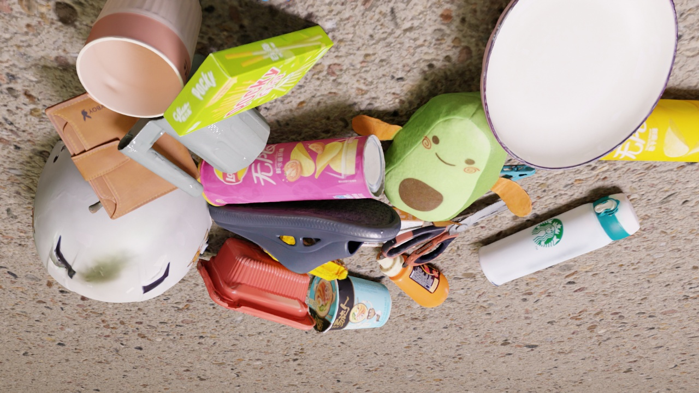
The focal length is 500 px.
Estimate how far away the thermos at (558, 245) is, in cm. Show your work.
Opposite edges: (482, 270), (634, 209)
Real size across the view ≈ 24.0 cm
Size in pixels = √((634 - 482)² + (270 - 209)²) = 164 px
Distance from the camera = focal length · real size / size in pixels = 500 · 24.0 / 164 = 73.2 cm
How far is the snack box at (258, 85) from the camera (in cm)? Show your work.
Opposite edges: (166, 109), (333, 43)
Real size across the view ≈ 16.0 cm
Size in pixels = √((333 - 166)² + (109 - 43)²) = 180 px
Distance from the camera = focal length · real size / size in pixels = 500 · 16.0 / 180 = 44.4 cm
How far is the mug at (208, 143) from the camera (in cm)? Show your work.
Opposite edges: (118, 148), (269, 134)
Real size across the view ≈ 15.9 cm
Size in pixels = √((269 - 118)² + (148 - 134)²) = 152 px
Distance from the camera = focal length · real size / size in pixels = 500 · 15.9 / 152 = 52.3 cm
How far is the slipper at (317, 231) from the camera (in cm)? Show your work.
Opposite edges: (216, 224), (399, 217)
Real size across the view ≈ 22.9 cm
Size in pixels = √((399 - 216)² + (224 - 217)²) = 183 px
Distance from the camera = focal length · real size / size in pixels = 500 · 22.9 / 183 = 62.6 cm
